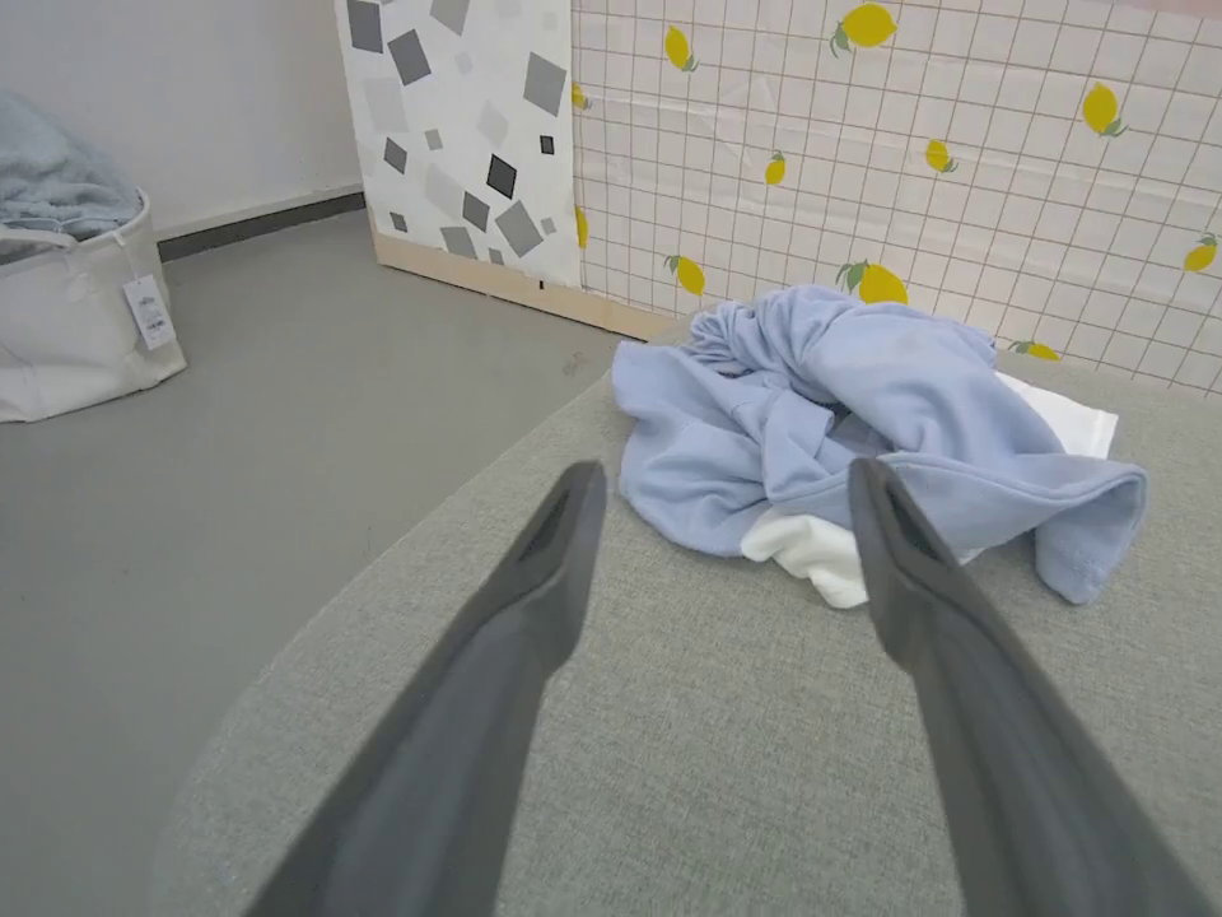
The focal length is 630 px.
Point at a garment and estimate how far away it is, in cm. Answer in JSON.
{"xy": [856, 420], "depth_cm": 26.9}
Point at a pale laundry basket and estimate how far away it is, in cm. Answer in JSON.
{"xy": [29, 320], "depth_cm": 78.9}
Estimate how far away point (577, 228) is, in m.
1.08
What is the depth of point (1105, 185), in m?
0.75
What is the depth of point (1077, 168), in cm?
75.6
